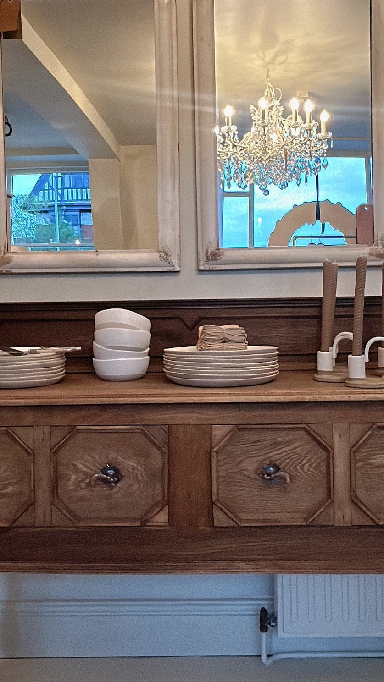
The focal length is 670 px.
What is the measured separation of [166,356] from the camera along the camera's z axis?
1786 mm

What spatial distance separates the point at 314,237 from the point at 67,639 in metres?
1.60

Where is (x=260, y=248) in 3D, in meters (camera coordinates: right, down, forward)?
(0.23, -0.31, 2.22)

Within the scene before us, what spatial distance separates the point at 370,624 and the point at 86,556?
1.06 metres

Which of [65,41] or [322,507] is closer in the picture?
[322,507]

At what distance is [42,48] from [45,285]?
799 mm

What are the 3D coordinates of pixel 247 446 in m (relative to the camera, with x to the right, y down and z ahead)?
(0.13, 0.25, 1.61)

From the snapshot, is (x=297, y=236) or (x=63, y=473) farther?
(x=297, y=236)

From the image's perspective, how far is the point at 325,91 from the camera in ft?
7.13

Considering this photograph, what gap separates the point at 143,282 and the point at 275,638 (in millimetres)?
1272

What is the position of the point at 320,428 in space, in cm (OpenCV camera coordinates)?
(31, 21, 160)

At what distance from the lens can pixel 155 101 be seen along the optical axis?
7.23ft

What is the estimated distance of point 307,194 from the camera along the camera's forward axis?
7.23ft

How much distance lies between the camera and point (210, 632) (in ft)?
7.55

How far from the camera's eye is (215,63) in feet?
7.19

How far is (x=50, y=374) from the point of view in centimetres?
179

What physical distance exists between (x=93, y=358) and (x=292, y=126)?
1.01 m

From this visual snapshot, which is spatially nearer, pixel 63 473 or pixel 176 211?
pixel 63 473

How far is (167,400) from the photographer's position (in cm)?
159

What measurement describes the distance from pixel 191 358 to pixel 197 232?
66 cm

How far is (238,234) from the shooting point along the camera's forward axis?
223 cm
